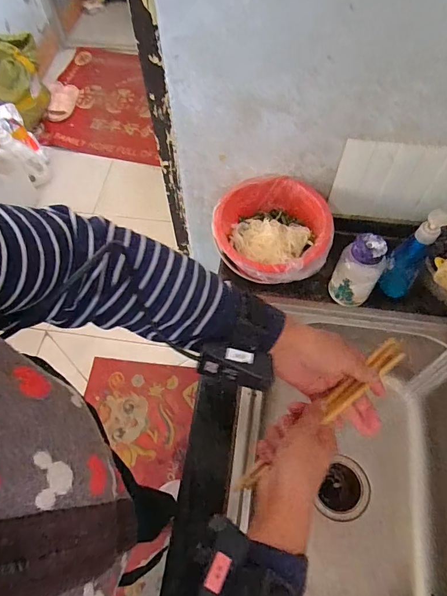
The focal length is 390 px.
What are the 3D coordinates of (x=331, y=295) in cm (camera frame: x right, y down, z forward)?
(17.8, -0.3, 65.9)

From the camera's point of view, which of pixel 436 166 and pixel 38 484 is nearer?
pixel 38 484

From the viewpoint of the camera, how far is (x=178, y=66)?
1.728 feet

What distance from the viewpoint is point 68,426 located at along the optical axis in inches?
9.86

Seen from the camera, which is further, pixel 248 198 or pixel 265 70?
pixel 248 198

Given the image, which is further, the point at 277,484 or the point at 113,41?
the point at 113,41

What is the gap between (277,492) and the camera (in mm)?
369

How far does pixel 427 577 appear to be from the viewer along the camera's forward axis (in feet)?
2.144

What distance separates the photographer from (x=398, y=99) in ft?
1.717

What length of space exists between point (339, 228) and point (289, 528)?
20.54 inches

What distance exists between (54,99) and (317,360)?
2225 mm

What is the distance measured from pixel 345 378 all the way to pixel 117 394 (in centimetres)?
106.0

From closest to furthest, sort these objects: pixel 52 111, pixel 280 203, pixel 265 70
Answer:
pixel 265 70, pixel 280 203, pixel 52 111

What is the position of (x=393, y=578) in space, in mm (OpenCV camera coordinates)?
(286, 475, 675)

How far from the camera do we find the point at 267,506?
36.5 cm

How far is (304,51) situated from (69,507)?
0.538 metres

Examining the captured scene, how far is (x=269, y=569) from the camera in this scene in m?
0.312

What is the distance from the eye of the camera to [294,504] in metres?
0.355

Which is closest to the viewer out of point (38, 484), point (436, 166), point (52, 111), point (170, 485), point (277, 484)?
point (38, 484)

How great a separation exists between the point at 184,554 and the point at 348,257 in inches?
17.99

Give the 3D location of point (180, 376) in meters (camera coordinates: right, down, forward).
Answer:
(-0.150, 0.275, 1.378)

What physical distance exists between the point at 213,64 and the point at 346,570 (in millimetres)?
816

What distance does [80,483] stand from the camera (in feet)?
0.780
